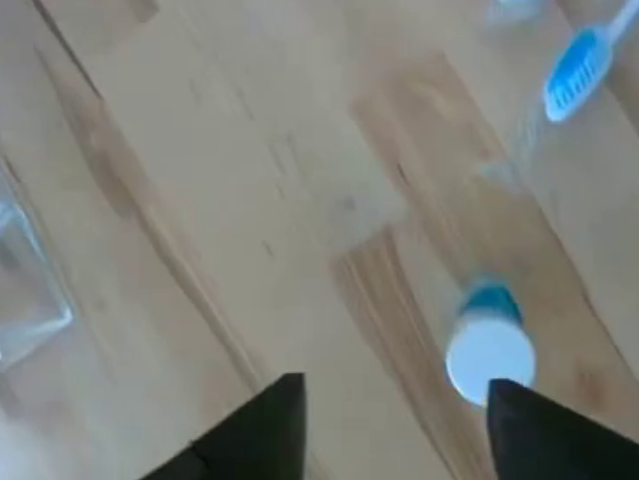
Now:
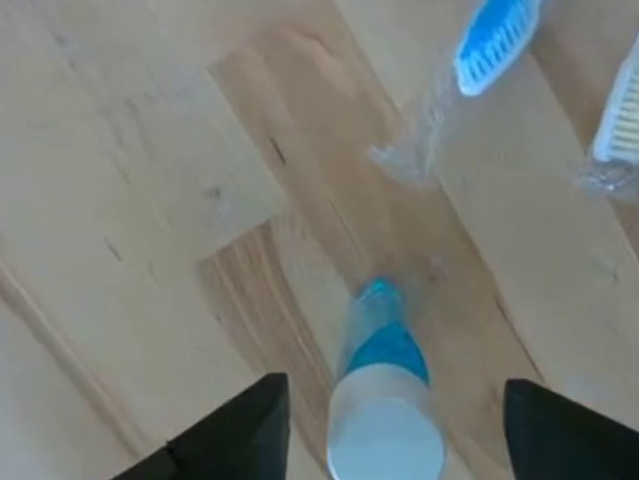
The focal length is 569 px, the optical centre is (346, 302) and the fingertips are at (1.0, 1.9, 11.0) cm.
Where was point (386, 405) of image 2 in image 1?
[488, 326]
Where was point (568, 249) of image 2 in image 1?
out of view
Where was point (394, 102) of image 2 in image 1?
[494, 130]
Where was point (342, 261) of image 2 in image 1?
[450, 259]
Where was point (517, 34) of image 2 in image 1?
[593, 71]
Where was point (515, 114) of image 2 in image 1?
[594, 135]
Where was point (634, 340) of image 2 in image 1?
out of view
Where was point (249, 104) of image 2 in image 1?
[378, 135]
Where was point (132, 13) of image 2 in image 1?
[292, 71]
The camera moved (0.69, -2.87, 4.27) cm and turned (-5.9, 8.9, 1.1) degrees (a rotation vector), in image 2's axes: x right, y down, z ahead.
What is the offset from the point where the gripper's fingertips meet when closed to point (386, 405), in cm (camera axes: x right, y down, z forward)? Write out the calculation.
In image 1: (488, 326)
Lens distortion: small
Without the rotation = (488, 326) rotated by (5.9, -8.9, -1.1) degrees = (397, 266)
Shift in y = 266 - 405 = -139 px
Pixels from centre = 266 - 302 = -36 px
Depth = (focal length * move down - pixels from centre * move ahead) / shift = (569 * (-2.87) - (-36) * 4.27) / (-139) = (-1633.03 - (-153.72)) / (-139) = -1479.31 / (-139) = 10.6 cm
Right of the camera = (x - centre x) * depth / focal length = (386 - 346) * 10.6 / 569 = 0.7 cm
Down from the camera = (y - centre y) * depth / focal length = (405 - 302) * 10.6 / 569 = 1.9 cm
From the fingertips = (right, down, depth) - fingertips = (0.7, 1.9, 10.6) - (1.0, 1.9, 11.0) = (-0.3, 0.0, -0.4) cm
Between the fingers? yes
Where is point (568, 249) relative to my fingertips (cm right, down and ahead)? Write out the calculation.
In image 1: out of view, so can't triangulate
Estimated depth: about 18.6 cm
Right of the camera = (x - centre x) * depth / focal length = (568 - 346) * 18.6 / 569 = 7.3 cm
Down from the camera = (y - centre y) * depth / focal length = (249 - 302) * 18.6 / 569 = -1.7 cm
From the fingertips = (right, down, depth) - fingertips = (7.3, -1.7, 18.6) - (1.0, 1.9, 11.0) = (6.3, -3.6, 7.6) cm
Between the fingers? no
